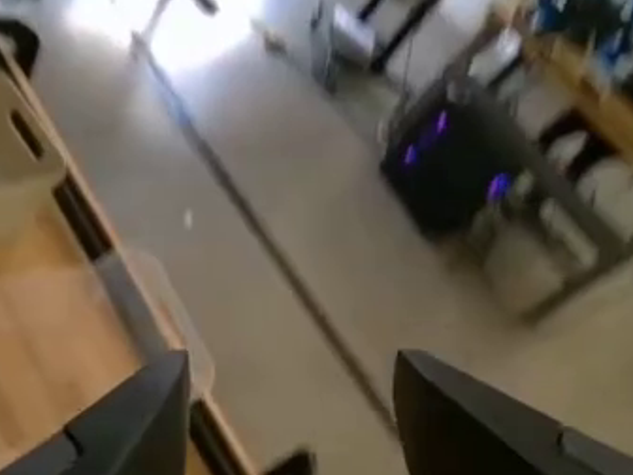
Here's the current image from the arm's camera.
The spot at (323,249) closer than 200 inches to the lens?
Yes
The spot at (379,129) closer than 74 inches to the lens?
No
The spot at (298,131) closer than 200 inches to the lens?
Yes
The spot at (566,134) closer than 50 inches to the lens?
No
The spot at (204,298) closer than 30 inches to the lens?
No
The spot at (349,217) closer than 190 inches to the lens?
Yes
